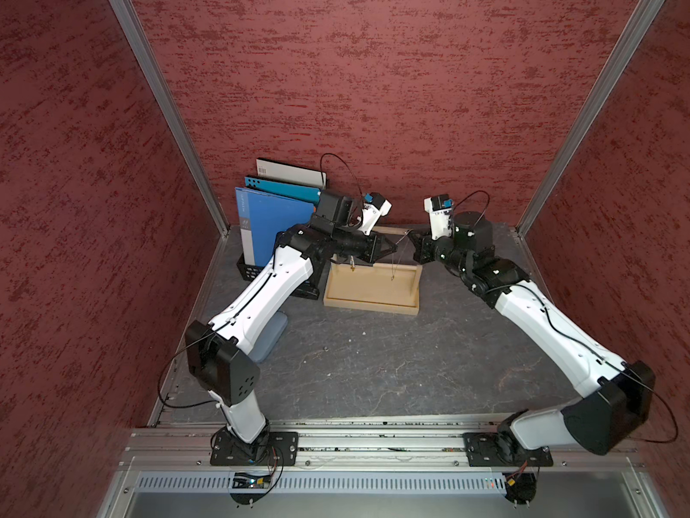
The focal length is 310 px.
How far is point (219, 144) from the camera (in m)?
0.993
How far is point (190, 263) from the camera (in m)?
1.040
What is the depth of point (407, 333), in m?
0.957
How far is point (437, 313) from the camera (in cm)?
100.0
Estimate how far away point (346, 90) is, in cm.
86.2
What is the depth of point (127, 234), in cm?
75.0
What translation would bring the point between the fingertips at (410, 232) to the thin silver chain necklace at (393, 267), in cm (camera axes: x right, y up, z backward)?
-2.2, -9.0, -16.9
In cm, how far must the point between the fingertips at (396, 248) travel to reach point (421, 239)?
9.5
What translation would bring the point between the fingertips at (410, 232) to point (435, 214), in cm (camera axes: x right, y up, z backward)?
3.8, 3.2, 9.8
